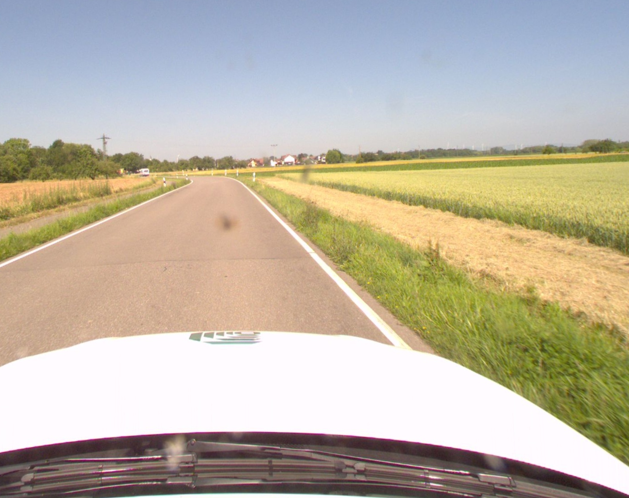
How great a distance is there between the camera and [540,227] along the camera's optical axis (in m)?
13.3

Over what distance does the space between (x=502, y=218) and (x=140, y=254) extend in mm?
11196

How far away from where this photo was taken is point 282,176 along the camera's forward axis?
2621 inches

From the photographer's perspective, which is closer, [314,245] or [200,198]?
[314,245]

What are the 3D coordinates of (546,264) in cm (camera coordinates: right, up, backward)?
(409, -17, -938)

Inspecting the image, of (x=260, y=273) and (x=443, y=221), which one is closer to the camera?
(x=260, y=273)

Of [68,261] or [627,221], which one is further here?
[627,221]

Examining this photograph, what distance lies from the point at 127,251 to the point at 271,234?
3288mm

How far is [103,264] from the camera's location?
684 cm

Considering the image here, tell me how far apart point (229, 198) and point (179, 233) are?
10860 millimetres

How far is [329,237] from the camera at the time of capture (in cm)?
820

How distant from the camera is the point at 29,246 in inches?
338

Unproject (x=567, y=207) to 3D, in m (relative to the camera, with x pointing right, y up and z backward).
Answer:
(6.75, 1.28, -13.94)

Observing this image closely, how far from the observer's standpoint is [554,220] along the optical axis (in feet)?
42.3

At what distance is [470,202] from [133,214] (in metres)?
11.9

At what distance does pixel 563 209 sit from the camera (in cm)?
1386

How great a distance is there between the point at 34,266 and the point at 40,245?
239cm

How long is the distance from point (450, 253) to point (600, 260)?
2.77m

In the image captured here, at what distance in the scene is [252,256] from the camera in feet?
24.7

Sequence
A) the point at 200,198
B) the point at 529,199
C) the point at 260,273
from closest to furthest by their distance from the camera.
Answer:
the point at 260,273, the point at 529,199, the point at 200,198

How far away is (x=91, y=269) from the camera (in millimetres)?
6508

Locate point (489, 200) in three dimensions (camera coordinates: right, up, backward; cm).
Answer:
(573, 175, -1659)

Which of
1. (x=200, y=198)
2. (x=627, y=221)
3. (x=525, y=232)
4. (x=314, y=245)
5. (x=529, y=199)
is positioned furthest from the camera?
(x=200, y=198)
